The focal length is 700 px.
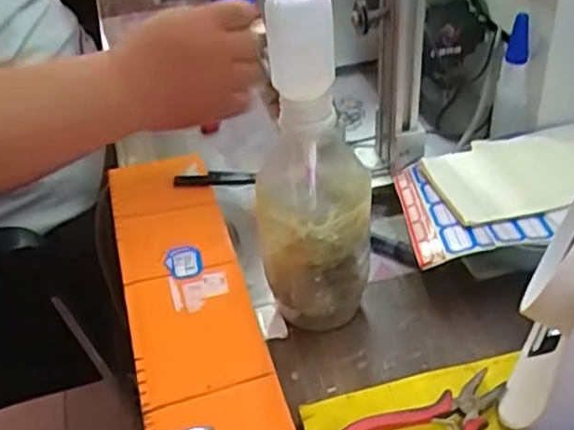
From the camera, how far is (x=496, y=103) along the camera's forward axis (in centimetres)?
57.7

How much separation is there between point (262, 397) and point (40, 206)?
1.374 feet

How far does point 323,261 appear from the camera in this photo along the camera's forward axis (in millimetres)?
435

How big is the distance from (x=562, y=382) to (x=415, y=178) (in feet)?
0.824

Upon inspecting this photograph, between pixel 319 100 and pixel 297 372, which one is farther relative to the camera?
pixel 297 372

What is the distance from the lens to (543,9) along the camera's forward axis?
1.669ft

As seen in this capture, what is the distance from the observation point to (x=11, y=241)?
26.71 inches

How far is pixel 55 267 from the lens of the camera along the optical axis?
27.13 inches

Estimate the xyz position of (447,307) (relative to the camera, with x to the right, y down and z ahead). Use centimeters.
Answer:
(11.3, 6.5, 48.7)

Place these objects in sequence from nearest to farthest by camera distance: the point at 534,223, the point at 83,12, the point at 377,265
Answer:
the point at 534,223 → the point at 377,265 → the point at 83,12

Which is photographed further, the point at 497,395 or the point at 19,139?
the point at 19,139

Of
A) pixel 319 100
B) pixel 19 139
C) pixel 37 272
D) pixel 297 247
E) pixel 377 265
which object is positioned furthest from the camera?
pixel 37 272

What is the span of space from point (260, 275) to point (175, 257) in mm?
63

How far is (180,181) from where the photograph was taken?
1.957 ft

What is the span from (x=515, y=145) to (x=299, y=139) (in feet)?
0.798

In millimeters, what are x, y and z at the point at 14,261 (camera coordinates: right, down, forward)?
(-262, 45, 687)

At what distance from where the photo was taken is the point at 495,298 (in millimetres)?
478

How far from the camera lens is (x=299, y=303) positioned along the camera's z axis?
463mm

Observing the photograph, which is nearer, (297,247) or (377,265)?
(297,247)

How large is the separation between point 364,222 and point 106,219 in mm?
292

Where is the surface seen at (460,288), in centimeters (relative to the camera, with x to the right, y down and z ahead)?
(12.6, 5.3, 50.2)

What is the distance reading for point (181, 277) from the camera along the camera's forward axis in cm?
50.4

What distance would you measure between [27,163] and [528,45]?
1.374ft
